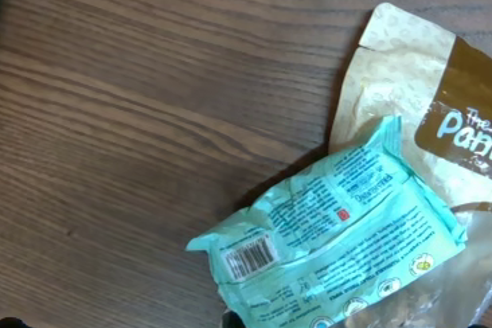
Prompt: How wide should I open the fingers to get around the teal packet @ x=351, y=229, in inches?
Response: The teal packet @ x=351, y=229: about 3in.

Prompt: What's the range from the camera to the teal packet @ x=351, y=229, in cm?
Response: 21cm, roughly.

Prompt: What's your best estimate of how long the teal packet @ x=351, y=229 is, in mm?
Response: About 115mm, I think.

